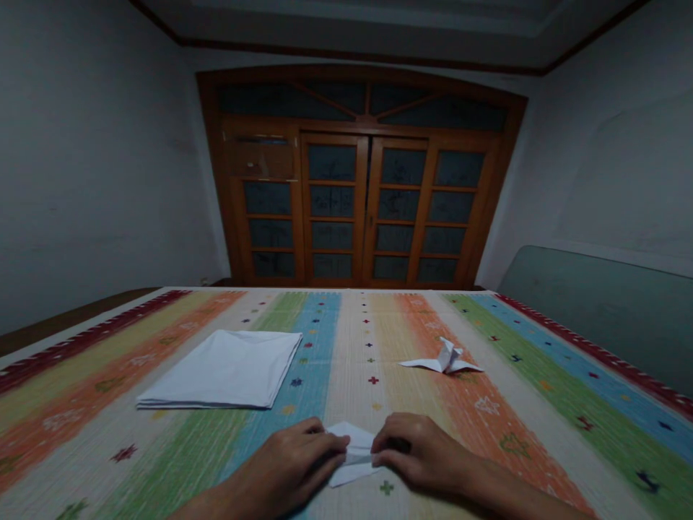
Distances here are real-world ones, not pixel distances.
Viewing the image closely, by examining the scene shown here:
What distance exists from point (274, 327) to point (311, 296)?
234mm

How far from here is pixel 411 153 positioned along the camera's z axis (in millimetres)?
1910

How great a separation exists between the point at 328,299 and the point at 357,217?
156.9 cm

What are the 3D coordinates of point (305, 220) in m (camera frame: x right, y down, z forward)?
(-0.396, -0.520, 2.315)

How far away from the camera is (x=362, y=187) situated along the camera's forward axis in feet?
6.778

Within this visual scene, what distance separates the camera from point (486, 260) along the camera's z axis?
2276 mm

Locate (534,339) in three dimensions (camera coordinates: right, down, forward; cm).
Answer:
(53.3, 30.0, 57.9)

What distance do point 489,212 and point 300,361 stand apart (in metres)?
2.447

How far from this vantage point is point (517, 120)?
1.819 meters

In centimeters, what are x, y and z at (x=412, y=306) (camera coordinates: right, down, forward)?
(23.5, 21.9, 76.8)

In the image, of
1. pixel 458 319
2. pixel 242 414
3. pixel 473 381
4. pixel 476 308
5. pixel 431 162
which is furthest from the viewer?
pixel 431 162

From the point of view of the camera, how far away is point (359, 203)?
2133 mm

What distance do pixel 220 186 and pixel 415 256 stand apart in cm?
202.7

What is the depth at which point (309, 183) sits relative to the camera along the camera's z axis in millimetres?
2084

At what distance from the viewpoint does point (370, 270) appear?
2.452m

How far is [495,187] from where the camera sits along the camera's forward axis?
201.5 cm

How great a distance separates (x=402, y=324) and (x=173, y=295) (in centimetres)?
81.7

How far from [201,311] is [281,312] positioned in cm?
24.8

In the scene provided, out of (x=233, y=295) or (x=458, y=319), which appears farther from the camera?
(x=233, y=295)

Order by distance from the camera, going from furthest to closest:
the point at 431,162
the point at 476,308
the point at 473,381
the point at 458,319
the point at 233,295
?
the point at 431,162
the point at 233,295
the point at 476,308
the point at 458,319
the point at 473,381

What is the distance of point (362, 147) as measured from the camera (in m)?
1.878
